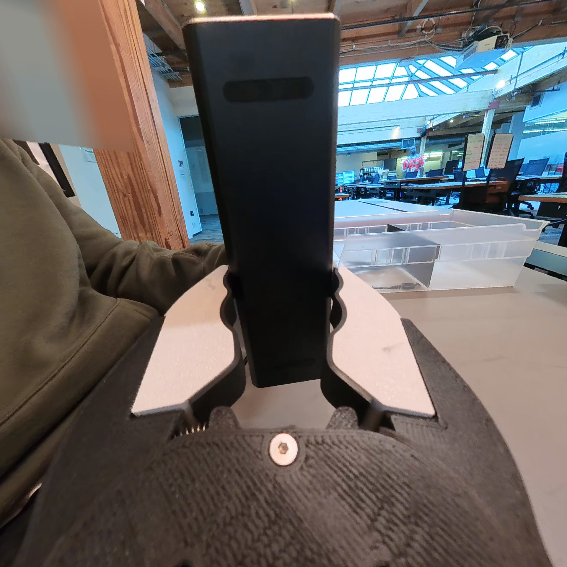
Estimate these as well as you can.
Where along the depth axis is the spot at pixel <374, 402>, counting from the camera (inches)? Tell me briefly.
In this image, the depth of the spot at pixel <374, 402> is roughly 2.5 in.
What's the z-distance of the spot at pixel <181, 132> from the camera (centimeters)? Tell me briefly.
The spot at pixel <181, 132> is at a depth of 492.6 cm.
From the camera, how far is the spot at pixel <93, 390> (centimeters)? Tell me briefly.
The spot at pixel <93, 390> sits 21.6 cm from the camera.
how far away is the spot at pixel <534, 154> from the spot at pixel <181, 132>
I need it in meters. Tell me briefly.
The distance from the spot at pixel <181, 132> to the spot at pixel <534, 154> is 7.375 m.
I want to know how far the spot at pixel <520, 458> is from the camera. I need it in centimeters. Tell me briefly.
The spot at pixel <520, 458> has a depth from the camera of 15.3 cm.
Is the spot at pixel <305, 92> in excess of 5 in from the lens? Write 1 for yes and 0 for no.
0
